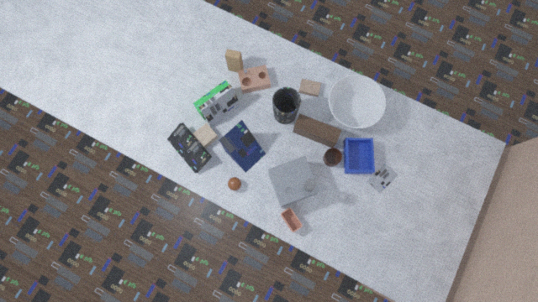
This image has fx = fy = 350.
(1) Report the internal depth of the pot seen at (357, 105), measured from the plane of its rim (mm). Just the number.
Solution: 78
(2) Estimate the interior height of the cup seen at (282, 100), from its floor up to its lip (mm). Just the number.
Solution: 117
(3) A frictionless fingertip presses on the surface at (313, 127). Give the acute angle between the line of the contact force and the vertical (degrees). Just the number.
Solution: 1
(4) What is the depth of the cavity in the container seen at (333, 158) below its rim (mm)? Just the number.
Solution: 34
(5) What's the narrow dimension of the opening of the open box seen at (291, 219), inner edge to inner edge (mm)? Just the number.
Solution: 30
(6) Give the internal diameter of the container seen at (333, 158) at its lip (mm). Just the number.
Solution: 52
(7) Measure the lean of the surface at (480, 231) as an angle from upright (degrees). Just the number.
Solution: 0
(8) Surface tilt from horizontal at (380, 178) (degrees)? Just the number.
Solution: 0
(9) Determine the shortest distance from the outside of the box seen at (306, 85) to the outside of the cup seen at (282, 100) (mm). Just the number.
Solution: 49
